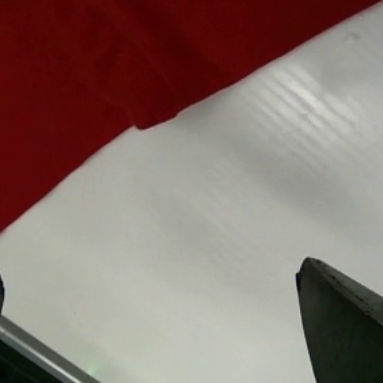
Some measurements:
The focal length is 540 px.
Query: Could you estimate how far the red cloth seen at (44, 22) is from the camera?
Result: Approximately 19.7 centimetres
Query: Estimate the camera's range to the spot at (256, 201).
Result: Approximately 22.4 centimetres
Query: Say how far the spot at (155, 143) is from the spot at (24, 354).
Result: Approximately 19.1 centimetres
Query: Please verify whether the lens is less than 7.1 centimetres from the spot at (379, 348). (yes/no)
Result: No
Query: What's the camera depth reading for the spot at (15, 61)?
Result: Approximately 21.1 centimetres
